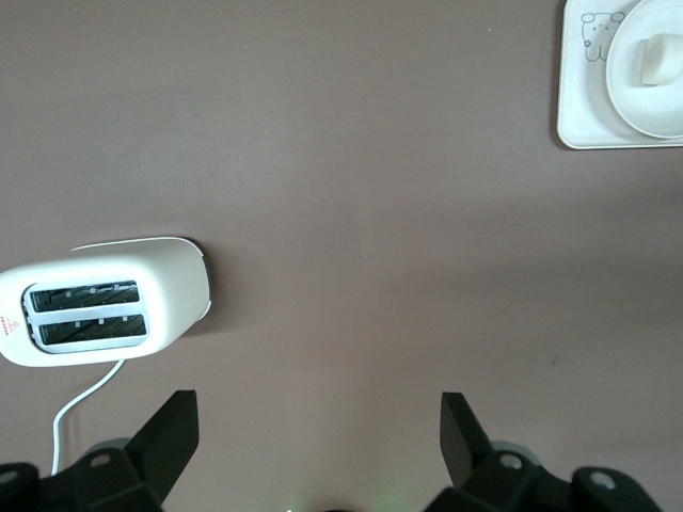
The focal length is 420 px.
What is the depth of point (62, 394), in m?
0.678
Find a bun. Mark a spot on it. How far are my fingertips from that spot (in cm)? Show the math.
Where the fingertips would meet: at (318, 416), depth ~ 16.4 cm
Bun: at (658, 56), depth ~ 54.7 cm
Forward = object depth - fingertip depth = 54.7 - 16.4 = 38.3 cm
Right of the fingertips ~ 42.9 cm
Down from the fingertips ~ -33.5 cm
Distance = sqrt(forward**2 + right**2 + down**2) = sqrt(38.3**2 + 42.9**2 + (-33.5)**2) = 66.6 cm
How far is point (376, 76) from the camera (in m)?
0.585
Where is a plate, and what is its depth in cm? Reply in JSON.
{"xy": [631, 104], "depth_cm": 58.6}
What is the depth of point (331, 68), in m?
0.583
